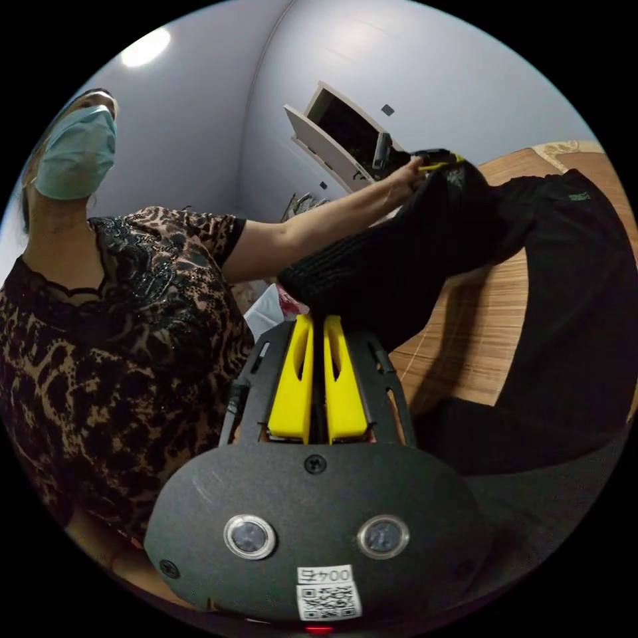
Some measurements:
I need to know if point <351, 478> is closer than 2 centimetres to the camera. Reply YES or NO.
NO
